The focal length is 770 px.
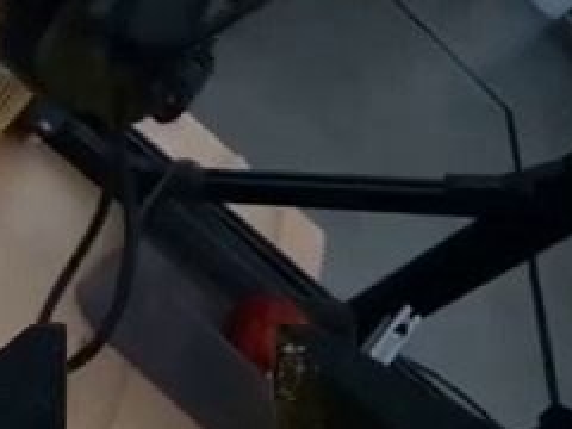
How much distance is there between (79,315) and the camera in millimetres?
536

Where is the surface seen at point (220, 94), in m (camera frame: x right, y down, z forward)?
(-0.222, -0.398, 2.576)

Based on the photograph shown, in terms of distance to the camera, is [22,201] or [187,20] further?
[22,201]

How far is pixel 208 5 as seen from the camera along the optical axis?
0.329 meters

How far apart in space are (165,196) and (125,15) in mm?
308

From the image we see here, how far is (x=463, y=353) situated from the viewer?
282.2cm

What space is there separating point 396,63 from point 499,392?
177.3 centimetres

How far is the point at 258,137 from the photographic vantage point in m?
2.617

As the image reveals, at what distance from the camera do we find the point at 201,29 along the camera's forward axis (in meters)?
0.325

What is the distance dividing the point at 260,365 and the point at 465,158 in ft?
11.367

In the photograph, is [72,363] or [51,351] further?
[72,363]

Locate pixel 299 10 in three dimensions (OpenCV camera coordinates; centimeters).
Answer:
(4.3, -89.9, 351.6)

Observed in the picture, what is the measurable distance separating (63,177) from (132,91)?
30.0 centimetres

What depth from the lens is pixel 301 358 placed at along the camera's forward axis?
0.095m

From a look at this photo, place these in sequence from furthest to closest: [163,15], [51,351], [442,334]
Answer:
[442,334] > [163,15] > [51,351]

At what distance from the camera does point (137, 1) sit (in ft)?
1.003

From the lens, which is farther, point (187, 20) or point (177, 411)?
point (177, 411)

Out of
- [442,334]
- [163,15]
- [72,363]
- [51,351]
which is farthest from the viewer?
[442,334]

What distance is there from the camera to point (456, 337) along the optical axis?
2.849 metres

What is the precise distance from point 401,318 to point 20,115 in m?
0.344

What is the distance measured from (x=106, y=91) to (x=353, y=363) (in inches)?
10.31

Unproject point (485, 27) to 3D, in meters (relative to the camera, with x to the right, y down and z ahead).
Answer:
(1.215, -1.185, 5.298)

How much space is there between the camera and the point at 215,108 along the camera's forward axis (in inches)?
98.73
